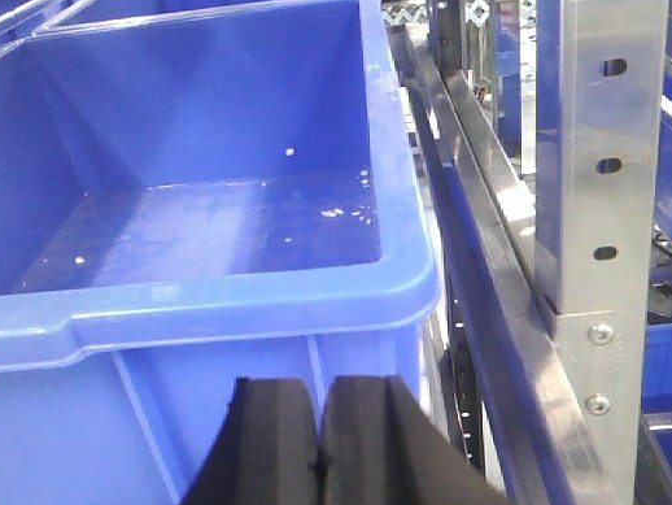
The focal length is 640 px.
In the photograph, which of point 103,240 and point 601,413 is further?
point 103,240

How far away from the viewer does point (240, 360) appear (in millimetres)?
223

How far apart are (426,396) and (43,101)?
47.3cm

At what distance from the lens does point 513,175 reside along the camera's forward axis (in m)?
0.609

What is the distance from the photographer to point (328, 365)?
0.221 m

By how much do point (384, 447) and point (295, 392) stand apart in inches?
0.68

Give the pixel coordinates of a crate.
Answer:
(164, 218)

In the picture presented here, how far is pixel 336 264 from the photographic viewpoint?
0.512m

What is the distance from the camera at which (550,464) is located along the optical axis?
1.054 feet

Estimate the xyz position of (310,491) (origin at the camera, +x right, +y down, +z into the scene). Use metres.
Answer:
(-0.003, 0.031, 0.083)

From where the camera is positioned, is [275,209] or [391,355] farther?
[275,209]

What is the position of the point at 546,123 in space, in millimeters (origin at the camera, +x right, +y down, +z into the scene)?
(113, -69, 348)

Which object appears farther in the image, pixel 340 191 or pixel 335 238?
pixel 340 191

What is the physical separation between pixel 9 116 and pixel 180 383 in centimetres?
43.0

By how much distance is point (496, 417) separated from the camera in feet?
1.404

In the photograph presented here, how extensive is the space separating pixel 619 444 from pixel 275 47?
1.423 feet

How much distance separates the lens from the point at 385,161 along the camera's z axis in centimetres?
26.9

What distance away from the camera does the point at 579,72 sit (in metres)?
0.315
